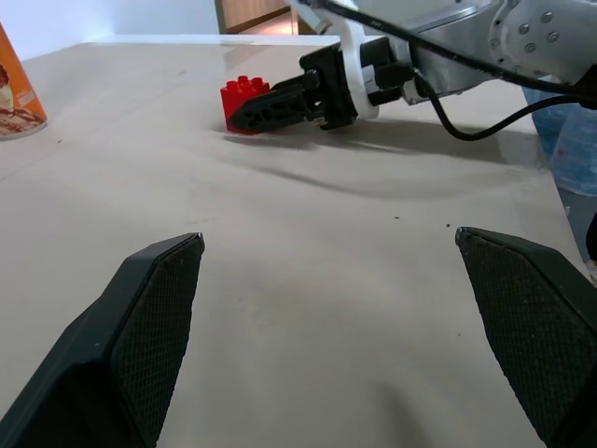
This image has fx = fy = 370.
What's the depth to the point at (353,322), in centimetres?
It's roughly 15.9 cm from the lens.

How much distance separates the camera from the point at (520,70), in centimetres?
Somewhere near 24.1 cm.

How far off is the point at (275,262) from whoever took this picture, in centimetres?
19.2 cm from the camera.

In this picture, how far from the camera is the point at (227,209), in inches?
It's about 9.2 in away.

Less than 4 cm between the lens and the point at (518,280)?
no

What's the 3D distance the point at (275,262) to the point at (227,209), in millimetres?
Straight line: 61 mm.

